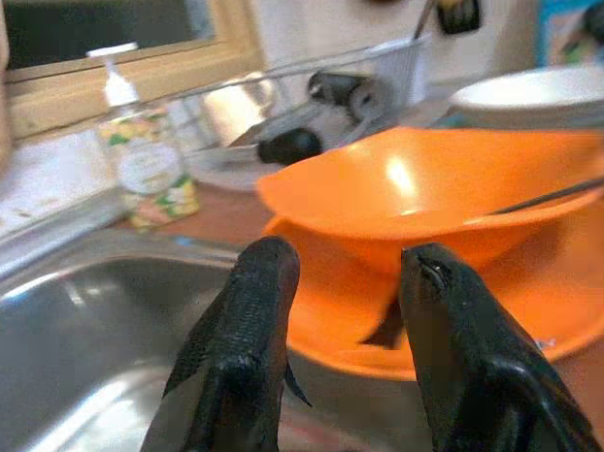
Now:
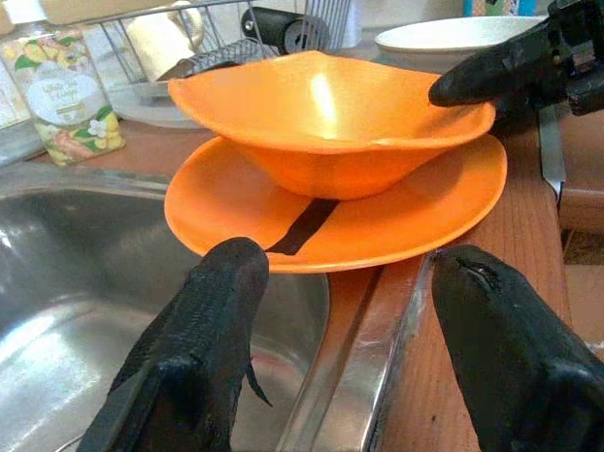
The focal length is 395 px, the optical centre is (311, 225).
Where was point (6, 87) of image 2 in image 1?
[98, 160]
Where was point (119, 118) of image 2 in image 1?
[195, 184]
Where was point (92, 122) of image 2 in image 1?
[172, 190]
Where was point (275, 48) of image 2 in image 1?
[341, 107]
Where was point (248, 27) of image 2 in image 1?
[314, 89]
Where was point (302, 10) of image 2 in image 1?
[367, 73]
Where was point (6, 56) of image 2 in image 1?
[102, 135]
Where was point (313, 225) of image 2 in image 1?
hidden
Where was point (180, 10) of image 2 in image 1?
[253, 82]
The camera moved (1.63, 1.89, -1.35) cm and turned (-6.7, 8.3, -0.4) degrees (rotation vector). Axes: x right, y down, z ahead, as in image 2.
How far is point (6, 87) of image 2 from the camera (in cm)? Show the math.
Same point in image 1: (98, 160)
Lens distortion: small
With the camera's turn undone = (98, 160) rotated by (6.7, -8.3, 0.4) degrees = (10, 100)
Parallax in y = 100 − 87 = 13 px
Pixels from centre = 100 − 225 = -125 px
Depth = (focal length × move down − pixels from centre × move ahead) / parallax = (395 × 1.89 − (-125) × (-1.35)) / 13 = (746.55 − 168.75) / 13 = 577.8 / 13 = 44.4 cm
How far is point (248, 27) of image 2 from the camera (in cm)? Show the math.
Same point in image 1: (314, 89)
Lens distortion: small
With the camera's turn undone = (314, 89) rotated by (6.7, -8.3, 0.4) degrees = (256, 33)
Parallax in x = 256 − 248 = 8 px, too small to triangulate
Estimated depth ≈ 61.1 cm
